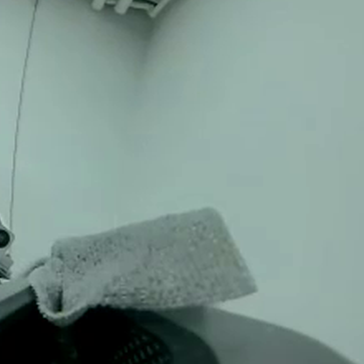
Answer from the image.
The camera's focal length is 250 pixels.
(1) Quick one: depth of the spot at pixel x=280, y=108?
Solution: Approximately 76.2 centimeters.
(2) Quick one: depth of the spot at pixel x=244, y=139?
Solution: Approximately 86.5 centimeters.
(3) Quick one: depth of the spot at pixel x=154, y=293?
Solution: Approximately 7.3 centimeters.
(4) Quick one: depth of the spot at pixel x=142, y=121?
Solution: Approximately 158.9 centimeters.
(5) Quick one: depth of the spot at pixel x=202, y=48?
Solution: Approximately 116.1 centimeters.
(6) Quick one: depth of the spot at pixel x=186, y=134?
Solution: Approximately 116.0 centimeters.
